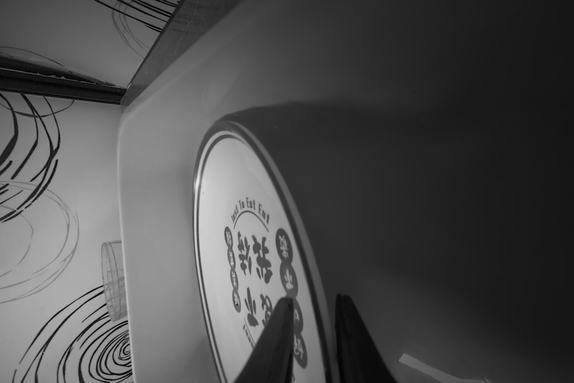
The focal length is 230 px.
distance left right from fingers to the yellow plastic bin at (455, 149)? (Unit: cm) right: 5.5
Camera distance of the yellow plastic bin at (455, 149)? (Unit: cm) 8.8
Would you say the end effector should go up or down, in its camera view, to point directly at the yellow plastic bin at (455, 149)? up
